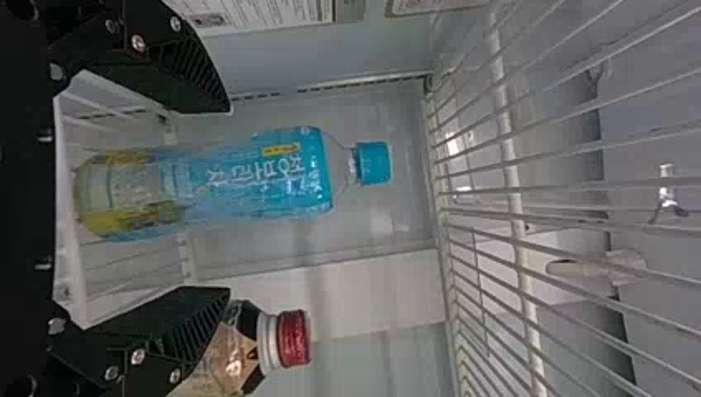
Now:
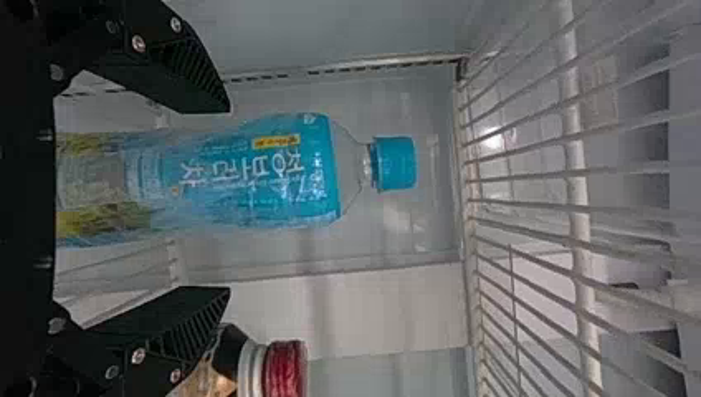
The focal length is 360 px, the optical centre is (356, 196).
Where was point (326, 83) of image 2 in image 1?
[313, 99]
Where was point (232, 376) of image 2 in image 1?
[252, 336]
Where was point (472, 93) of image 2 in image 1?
[437, 103]
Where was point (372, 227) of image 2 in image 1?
[359, 222]
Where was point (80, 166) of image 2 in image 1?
[126, 174]
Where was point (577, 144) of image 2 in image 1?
[509, 142]
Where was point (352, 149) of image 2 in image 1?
[340, 153]
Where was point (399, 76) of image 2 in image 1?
[375, 91]
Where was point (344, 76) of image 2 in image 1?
[329, 93]
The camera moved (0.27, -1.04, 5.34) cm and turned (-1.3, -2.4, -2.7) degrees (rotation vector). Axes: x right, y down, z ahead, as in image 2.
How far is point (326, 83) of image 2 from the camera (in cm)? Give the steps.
Match in image 1: (313, 99)
Lens distortion: small
Corrected for the turn = (313, 99) rotated by (1.3, 2.4, 2.7) degrees = (333, 89)
Disparity in x = 333 - 326 = 7 px, too small to triangulate
Depth by eye ~ 34.4 cm
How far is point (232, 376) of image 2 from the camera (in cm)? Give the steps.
Match in image 1: (252, 336)
Lens distortion: small
Corrected for the turn = (252, 336) rotated by (1.3, 2.4, 2.7) degrees = (263, 321)
Disparity in y = 321 - 376 = -55 px
Pixels from centre = 321 - 196 = 125 px
Depth = (focal length * move down - pixels from centre * move ahead) / disparity = (360 * (-1.04) - 125 * 5.34) / (-55) = (-374.4 - 667.5) / (-55) = -1041.9 / (-55) = 18.9 cm
